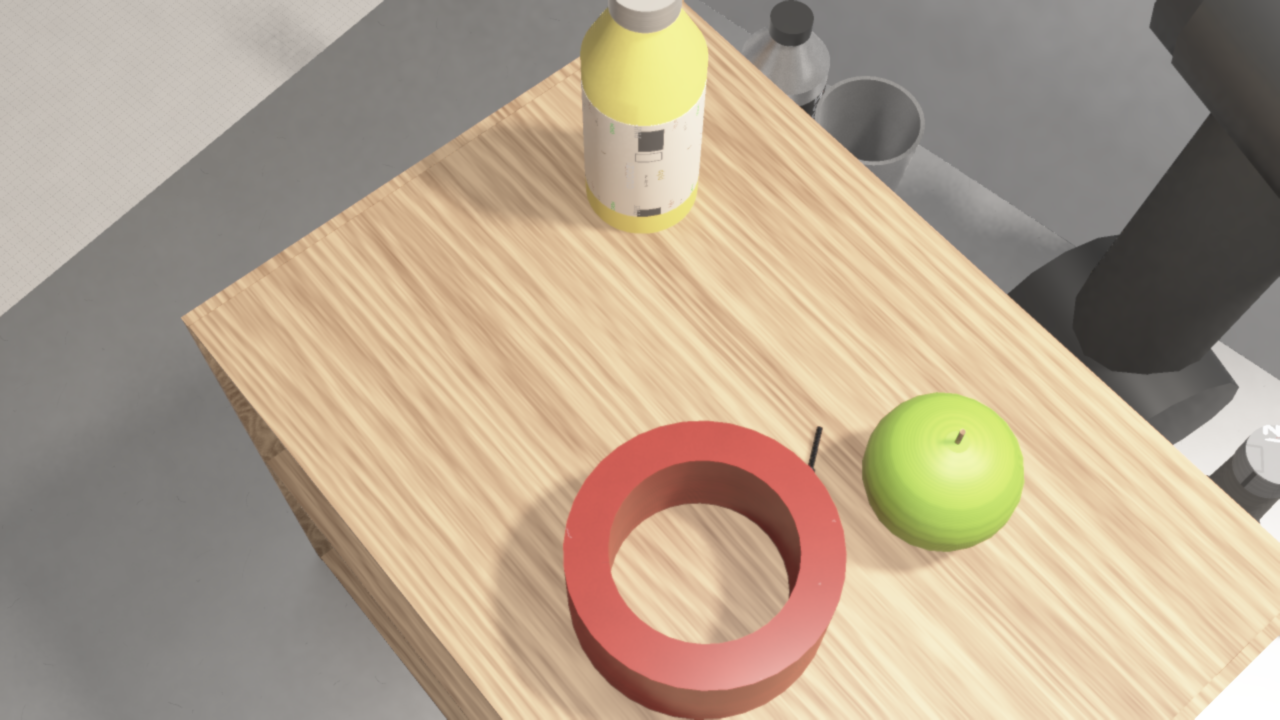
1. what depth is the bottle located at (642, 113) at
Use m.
0.599 meters.
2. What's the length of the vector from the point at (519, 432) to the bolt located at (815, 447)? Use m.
0.131 meters.
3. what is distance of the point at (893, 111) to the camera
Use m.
1.010 meters.
